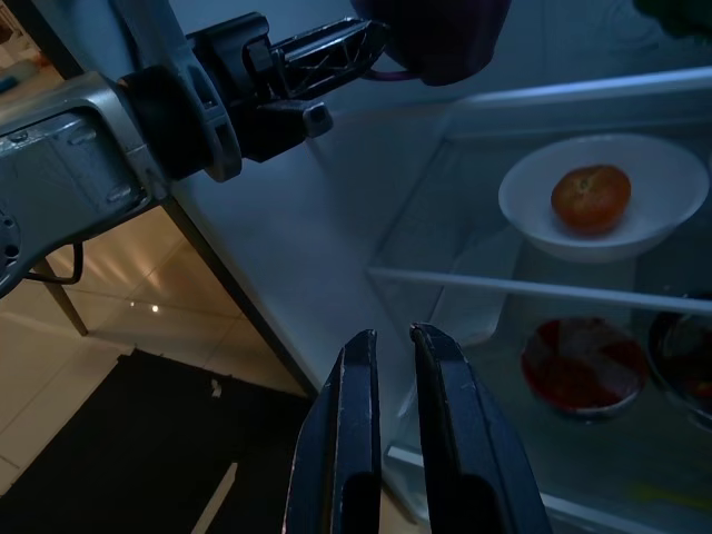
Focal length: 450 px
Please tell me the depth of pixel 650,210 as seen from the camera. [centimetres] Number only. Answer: 34.7
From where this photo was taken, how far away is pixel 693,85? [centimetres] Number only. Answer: 21.7
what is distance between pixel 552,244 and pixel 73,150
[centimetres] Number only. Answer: 32.2
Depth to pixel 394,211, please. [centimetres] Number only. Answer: 47.9
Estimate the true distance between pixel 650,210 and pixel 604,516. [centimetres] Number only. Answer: 29.7
